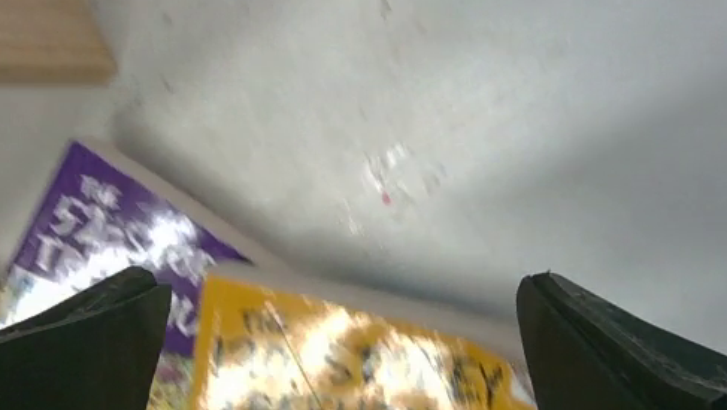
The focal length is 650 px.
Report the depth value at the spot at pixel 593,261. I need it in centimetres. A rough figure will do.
Around 23 cm.
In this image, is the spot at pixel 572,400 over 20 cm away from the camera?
nope
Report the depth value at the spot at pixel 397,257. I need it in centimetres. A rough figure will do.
I'd estimate 26 cm.
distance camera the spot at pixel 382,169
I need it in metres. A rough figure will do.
It's roughly 0.26 m from the lens.
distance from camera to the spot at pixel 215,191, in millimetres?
295 mm or so.
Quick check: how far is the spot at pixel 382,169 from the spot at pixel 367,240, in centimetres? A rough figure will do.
Just about 3 cm.
